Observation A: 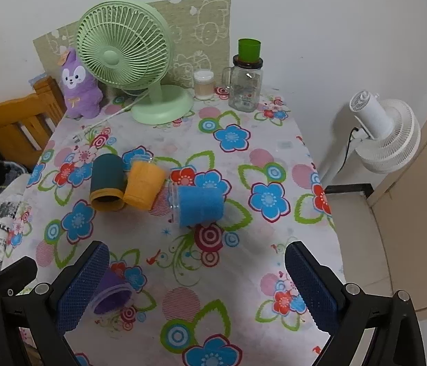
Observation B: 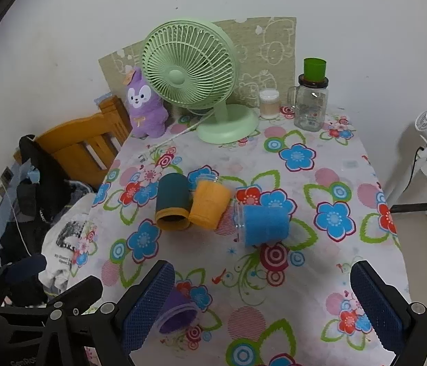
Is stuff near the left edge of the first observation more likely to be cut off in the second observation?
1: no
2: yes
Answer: 1: no
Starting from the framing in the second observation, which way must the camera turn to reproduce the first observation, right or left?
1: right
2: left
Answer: 1: right
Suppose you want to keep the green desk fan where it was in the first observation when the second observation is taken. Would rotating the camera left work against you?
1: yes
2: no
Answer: 1: yes
